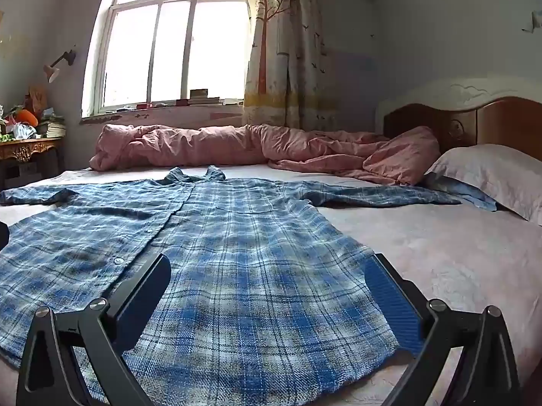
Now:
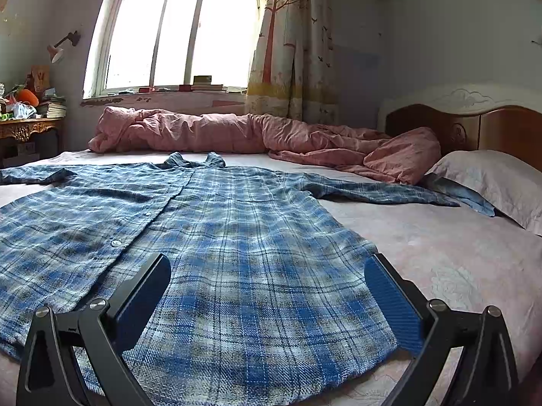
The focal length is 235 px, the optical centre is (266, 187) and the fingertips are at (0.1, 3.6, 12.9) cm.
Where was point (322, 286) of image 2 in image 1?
[320, 294]
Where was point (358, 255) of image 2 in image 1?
[356, 262]
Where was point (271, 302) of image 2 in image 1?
[268, 313]
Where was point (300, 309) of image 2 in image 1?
[298, 318]
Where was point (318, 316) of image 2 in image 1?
[315, 325]
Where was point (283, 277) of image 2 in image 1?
[280, 288]
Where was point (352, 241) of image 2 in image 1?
[350, 248]
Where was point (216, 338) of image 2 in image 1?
[215, 348]
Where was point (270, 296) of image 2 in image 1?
[268, 306]
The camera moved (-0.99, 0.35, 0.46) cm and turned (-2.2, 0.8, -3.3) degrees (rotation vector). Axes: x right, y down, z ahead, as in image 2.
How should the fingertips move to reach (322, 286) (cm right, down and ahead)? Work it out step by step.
In image 1: (320, 294)
Lens distortion: too large to triangulate
Depth by eye ~ 19.1 cm
Right of the camera ~ 5.0 cm
Down from the camera ~ 8.7 cm
Offset = (right, down, depth) - fingertips = (5.0, 8.7, 19.1) - (0.1, 3.6, 12.9) = (4.9, 5.1, 6.2) cm
Would closing now pinch that exact spot? no
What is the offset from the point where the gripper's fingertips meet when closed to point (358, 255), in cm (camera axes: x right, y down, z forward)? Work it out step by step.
In image 1: (356, 262)
Lens distortion: small
With the camera's turn undone = (356, 262) rotated by (2.2, -0.8, 3.3) degrees = (347, 257)
Shift in x = 347 - 358 = -11 px
Pixels from centre = 347 - 266 = 81 px
Depth = (focal length * move right - pixels from centre * move ahead) / shift = (235 * (-0.99) - 81 * 0.46) / (-11) = (-232.65 - 37.26) / (-11) = -269.91 / (-11) = 24.5 cm
Right of the camera ~ 10.5 cm
Down from the camera ~ 7.7 cm
Offset = (right, down, depth) - fingertips = (10.5, 7.7, 24.5) - (0.1, 3.6, 12.9) = (10.4, 4.1, 11.6) cm
Would closing now pinch that exact spot? no
